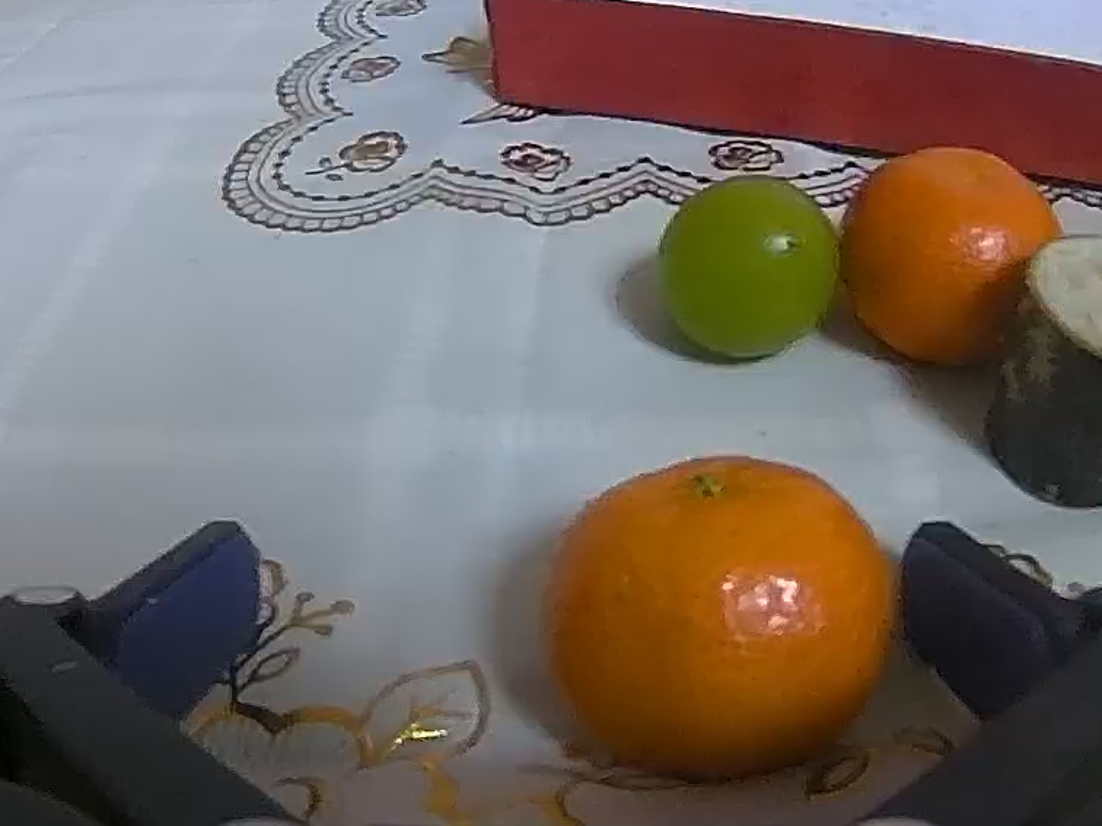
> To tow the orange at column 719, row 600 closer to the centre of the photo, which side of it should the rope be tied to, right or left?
left
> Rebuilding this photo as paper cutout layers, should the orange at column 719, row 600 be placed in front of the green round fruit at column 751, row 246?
yes
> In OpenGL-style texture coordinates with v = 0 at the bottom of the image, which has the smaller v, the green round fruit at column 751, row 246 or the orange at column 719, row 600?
the orange
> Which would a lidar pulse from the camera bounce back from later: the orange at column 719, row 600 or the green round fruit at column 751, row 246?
the green round fruit
